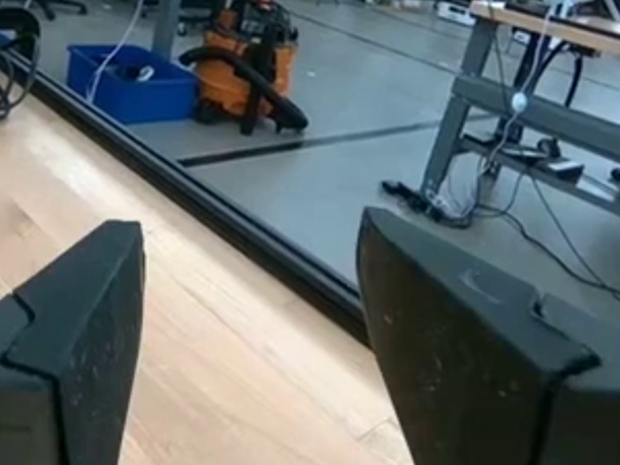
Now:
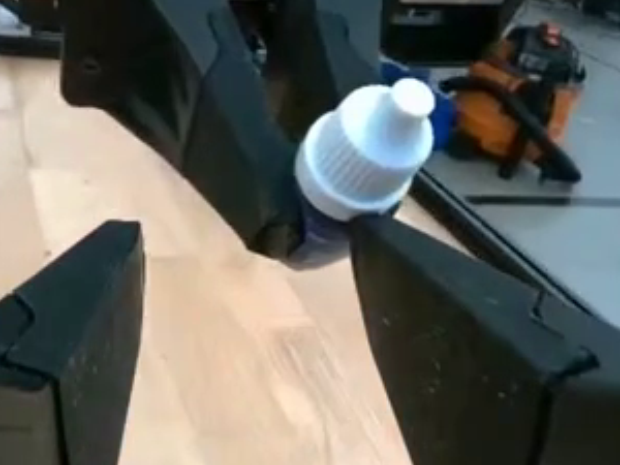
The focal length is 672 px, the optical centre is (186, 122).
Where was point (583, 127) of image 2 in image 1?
[309, 80]
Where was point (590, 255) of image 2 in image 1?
[320, 186]
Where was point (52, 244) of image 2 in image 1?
out of view
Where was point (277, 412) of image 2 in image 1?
out of view
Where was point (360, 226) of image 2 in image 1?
on the gripper
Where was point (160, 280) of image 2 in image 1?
out of view
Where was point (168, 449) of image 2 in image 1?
out of view
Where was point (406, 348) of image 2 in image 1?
on the gripper
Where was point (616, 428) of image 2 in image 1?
on the gripper
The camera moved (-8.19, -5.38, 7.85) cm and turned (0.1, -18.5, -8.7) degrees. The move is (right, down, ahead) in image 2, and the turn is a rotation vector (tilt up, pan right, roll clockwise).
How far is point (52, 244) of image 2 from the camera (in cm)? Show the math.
Match in image 1: out of view, so can't triangulate
Depth by eye ≈ 39.0 cm
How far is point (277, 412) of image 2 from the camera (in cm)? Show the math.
Match in image 1: out of view, so can't triangulate
Depth by eye ≈ 31.0 cm
